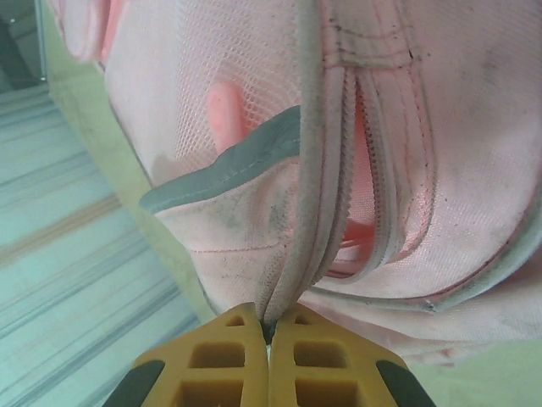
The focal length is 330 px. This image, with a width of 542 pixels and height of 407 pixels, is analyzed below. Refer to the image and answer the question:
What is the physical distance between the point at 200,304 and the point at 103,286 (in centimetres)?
17.9

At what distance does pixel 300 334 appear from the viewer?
7.4 cm

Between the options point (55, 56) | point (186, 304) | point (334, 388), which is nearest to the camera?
point (334, 388)

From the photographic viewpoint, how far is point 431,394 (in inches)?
10.90

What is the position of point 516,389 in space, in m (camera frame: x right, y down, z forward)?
(0.160, 0.123, 0.215)

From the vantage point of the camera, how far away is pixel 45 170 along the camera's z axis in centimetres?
59.0

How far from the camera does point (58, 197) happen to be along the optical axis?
0.590 meters

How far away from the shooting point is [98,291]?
1.934 feet

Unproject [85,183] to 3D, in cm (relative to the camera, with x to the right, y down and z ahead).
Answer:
(-35.2, -3.6, 61.9)

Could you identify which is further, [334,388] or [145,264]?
[145,264]

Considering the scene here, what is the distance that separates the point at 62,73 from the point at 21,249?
0.968ft

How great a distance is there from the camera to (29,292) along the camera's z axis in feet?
1.759

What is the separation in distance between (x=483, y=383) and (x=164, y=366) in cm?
25.9

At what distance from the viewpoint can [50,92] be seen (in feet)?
1.931

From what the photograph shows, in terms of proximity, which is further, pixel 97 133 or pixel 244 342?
pixel 97 133

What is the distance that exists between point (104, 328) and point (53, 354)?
0.080 meters

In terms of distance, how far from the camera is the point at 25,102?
595mm
